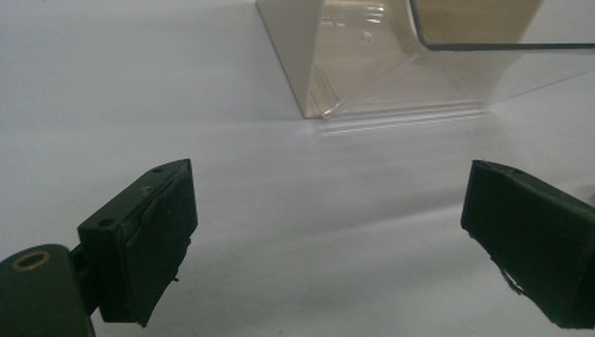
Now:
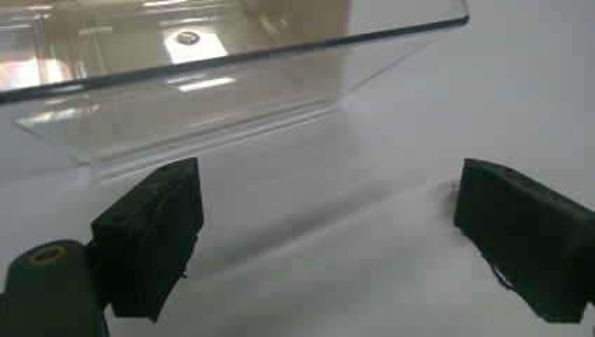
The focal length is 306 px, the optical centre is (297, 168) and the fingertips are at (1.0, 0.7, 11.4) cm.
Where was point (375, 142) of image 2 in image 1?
[523, 143]
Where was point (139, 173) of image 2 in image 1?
[347, 132]
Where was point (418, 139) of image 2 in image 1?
[560, 147]
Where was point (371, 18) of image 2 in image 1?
[550, 30]
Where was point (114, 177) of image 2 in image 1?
[331, 131]
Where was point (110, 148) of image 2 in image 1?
[323, 109]
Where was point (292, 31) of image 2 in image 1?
[461, 33]
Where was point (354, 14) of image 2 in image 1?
[534, 24]
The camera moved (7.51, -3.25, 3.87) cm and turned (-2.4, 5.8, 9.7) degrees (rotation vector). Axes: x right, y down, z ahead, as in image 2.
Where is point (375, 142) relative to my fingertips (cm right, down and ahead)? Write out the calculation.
Match in image 1: (523, 143)
Lens distortion: small
Without the rotation = (523, 143) rotated by (2.4, -5.8, -9.7) degrees = (472, 99)
Shift in x = 472 - 375 = 97 px
Pixels from centre = 472 - 297 = 175 px
Depth = (focal length * move right - pixels from centre * move ahead) / shift = (306 * 7.51 - 175 * 3.87) / 97 = (2298.06 - 677.25) / 97 = 1620.81 / 97 = 16.7 cm
Right of the camera = (x - centre x) * depth / focal length = (375 - 297) * 16.7 / 306 = 4.3 cm
Down from the camera = (y - centre y) * depth / focal length = (142 - 168) * 16.7 / 306 = -1.4 cm
From the fingertips = (right, down, depth) - fingertips = (4.3, -1.4, 16.7) - (1.0, 0.7, 11.4) = (3.3, -2.1, 5.3) cm
Is that point where the fingertips would close? no
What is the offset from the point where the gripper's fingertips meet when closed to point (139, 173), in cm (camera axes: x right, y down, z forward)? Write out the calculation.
Match in image 1: (347, 132)
Lens distortion: small
Without the rotation = (347, 132) rotated by (2.4, -5.8, -9.7) degrees = (308, 114)
Shift in x = 308 - 139 = 169 px
Pixels from centre = 308 - 297 = 11 px
Depth = (focal length * move right - pixels from centre * move ahead) / shift = (306 * 7.51 - 11 * 3.87) / 169 = (2298.06 - 42.57) / 169 = 2255.49 / 169 = 13.3 cm
Right of the camera = (x - centre x) * depth / focal length = (139 - 297) * 13.3 / 306 = -6.9 cm
Down from the camera = (y - centre y) * depth / focal length = (173 - 168) * 13.3 / 306 = 0.2 cm
From the fingertips = (right, down, depth) - fingertips = (-6.9, 0.2, 13.3) - (1.0, 0.7, 11.4) = (-7.9, -0.5, 1.9) cm
Is that point where the fingertips would close? no
